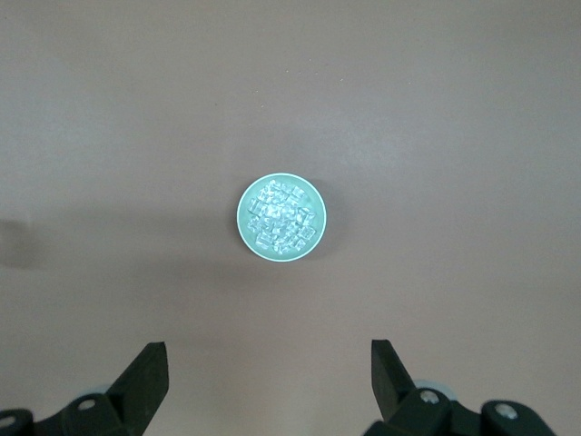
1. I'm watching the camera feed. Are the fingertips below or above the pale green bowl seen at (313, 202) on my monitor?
Below.
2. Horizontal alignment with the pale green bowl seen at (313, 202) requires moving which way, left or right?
Right.
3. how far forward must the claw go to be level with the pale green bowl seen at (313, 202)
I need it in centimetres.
Roughly 40.1 centimetres.
